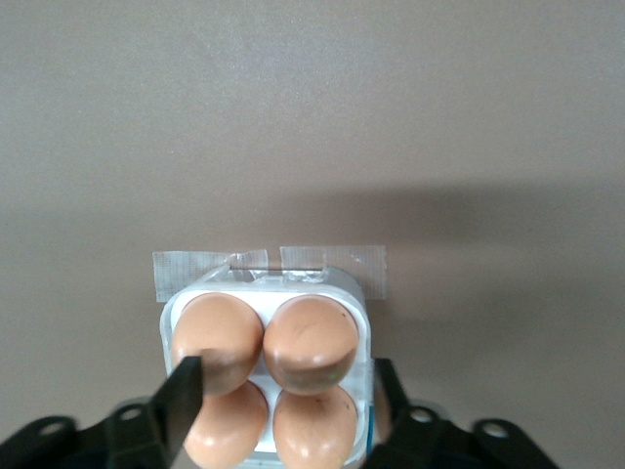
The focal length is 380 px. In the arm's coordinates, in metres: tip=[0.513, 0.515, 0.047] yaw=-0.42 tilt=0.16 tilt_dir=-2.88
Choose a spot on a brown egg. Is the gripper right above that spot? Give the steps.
Brown egg: pixel (218, 327)
Going straight down, the gripper lands at: (290, 373)
Error right in the image ~ -0.033 m
Error up in the image ~ 0.018 m
Image right, in the arm's axes = (cos(yaw), sin(yaw)) = (cos(-0.42), sin(-0.42)) = (0.913, -0.408)
Image up, in the arm's axes = (-sin(yaw), cos(yaw)) = (0.408, 0.913)
Move = error right * image right + error up * image up = -0.033 * (0.913, -0.408) + 0.018 * (0.408, 0.913) = (-0.023, 0.030) m
Target = tip + move = (0.513, 0.515) + (-0.023, 0.030) = (0.490, 0.545) m
Distance to move = sqrt((-0.023)**2 + 0.030**2) = 0.038 m
Lined up (within 0.02 m)? 0.038 >= 0.02, so no
